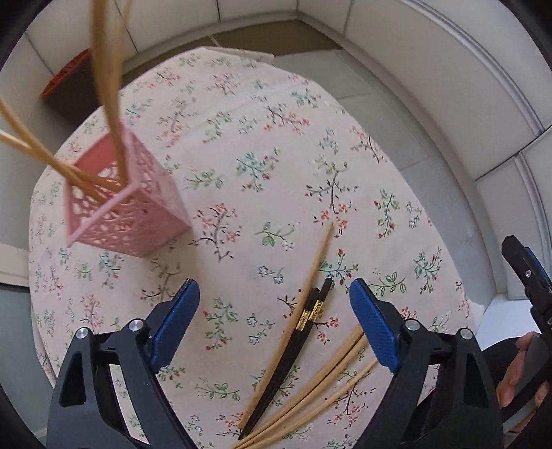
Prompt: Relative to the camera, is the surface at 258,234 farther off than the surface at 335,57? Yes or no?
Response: No

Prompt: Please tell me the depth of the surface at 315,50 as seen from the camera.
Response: 65.8 cm

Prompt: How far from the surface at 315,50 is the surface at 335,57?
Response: 8.9 cm

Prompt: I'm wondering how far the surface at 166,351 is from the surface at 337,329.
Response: 15.9 cm

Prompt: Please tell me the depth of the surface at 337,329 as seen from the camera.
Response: 17.8 cm

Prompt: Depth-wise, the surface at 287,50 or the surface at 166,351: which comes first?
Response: The surface at 166,351

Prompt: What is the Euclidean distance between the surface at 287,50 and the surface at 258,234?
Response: 85.1 cm

